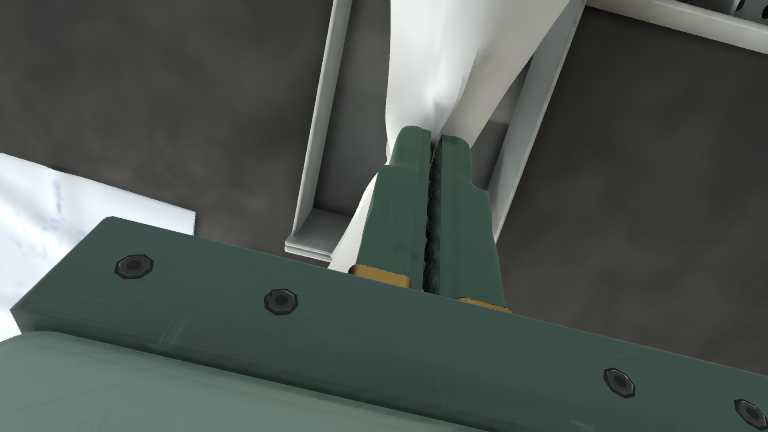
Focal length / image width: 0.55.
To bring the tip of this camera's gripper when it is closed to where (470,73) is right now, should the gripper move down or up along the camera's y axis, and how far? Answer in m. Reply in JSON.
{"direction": "up", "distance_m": 0.022}

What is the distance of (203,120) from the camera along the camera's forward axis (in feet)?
0.76

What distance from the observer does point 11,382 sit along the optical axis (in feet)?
0.14

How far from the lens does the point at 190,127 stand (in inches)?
9.18

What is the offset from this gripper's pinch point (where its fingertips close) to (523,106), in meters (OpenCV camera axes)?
(0.050, -0.031, 0.052)

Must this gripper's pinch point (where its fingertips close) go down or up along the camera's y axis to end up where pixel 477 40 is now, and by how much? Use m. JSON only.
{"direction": "up", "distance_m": 0.030}

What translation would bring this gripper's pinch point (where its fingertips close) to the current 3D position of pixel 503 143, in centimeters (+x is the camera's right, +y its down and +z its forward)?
(4.6, -1.6, 7.1)

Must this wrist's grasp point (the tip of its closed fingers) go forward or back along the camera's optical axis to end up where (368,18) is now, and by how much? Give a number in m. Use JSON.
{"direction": "forward", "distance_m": 0.054}

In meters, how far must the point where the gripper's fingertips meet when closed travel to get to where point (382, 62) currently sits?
0.08

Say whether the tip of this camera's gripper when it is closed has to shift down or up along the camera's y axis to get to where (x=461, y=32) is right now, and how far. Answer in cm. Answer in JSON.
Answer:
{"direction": "up", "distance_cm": 3.3}

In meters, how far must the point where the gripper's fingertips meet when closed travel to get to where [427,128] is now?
0.01

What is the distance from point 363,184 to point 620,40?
0.477ft

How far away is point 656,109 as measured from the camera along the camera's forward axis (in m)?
0.22

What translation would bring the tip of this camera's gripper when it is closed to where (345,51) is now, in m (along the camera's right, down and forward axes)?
(-0.034, -0.060, 0.060)

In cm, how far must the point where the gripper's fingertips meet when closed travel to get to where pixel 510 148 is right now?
7.4

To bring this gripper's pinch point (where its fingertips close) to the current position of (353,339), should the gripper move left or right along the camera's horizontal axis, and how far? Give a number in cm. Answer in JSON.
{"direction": "left", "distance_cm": 2.0}

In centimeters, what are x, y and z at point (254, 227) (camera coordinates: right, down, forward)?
(-7.6, 0.7, 25.2)

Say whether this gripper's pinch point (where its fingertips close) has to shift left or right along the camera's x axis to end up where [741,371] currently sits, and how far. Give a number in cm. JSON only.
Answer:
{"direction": "right", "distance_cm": 4.3}

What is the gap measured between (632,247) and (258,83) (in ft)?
0.74

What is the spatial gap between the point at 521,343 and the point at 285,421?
0.04 m
